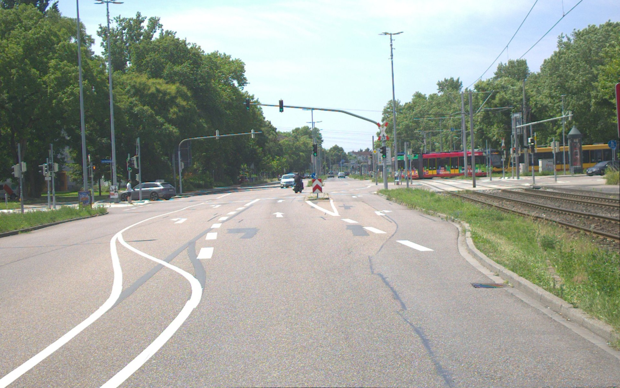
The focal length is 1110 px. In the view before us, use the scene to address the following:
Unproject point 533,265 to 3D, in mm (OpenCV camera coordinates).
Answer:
(3314, 1103, 16224)

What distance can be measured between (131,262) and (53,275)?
2.17m

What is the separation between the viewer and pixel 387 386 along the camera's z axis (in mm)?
7967

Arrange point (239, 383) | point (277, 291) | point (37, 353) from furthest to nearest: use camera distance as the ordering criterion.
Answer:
point (277, 291), point (37, 353), point (239, 383)

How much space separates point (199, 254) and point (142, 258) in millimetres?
1073

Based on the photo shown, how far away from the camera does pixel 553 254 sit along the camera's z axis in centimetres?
1783

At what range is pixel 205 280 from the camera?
52.6ft

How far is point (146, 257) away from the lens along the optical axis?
68.9 feet

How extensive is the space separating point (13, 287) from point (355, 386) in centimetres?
967

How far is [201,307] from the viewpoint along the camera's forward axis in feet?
42.0

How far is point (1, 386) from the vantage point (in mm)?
8067

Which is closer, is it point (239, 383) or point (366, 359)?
point (239, 383)

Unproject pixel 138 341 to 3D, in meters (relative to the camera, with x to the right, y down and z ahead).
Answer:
(-1.57, 1.39, 10.23)

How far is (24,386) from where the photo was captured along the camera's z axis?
26.3ft

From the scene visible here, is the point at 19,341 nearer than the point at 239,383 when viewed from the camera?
No

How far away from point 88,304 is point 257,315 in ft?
8.33

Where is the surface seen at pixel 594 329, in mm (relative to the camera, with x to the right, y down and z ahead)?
(2737, 1320, 10576)

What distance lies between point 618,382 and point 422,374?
1442mm

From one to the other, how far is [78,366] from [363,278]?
7641 millimetres

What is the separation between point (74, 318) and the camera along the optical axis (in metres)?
12.1

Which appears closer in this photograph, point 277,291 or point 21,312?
point 21,312

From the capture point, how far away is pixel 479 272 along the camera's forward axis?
53.4ft

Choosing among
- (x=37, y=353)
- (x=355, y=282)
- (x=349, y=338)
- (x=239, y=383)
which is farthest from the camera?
(x=355, y=282)
